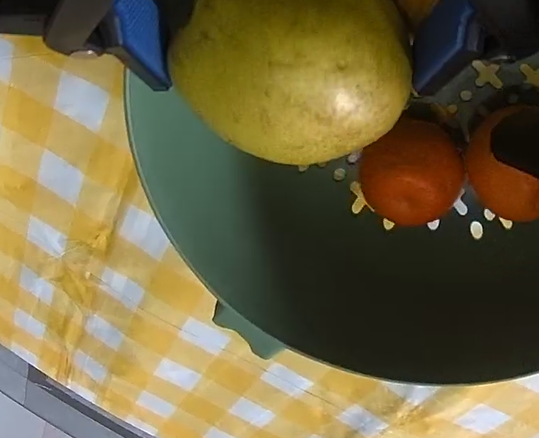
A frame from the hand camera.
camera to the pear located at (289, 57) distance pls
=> about 11.0 centimetres
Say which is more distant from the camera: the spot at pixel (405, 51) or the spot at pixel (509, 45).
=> the spot at pixel (405, 51)
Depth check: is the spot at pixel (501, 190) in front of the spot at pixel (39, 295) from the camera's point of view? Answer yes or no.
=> yes
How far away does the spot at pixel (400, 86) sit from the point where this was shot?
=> about 12.3 centimetres
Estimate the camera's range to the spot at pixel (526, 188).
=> about 18.0 centimetres
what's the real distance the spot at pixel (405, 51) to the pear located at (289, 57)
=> about 3.2 centimetres
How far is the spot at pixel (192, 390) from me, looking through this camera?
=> about 37.8 centimetres
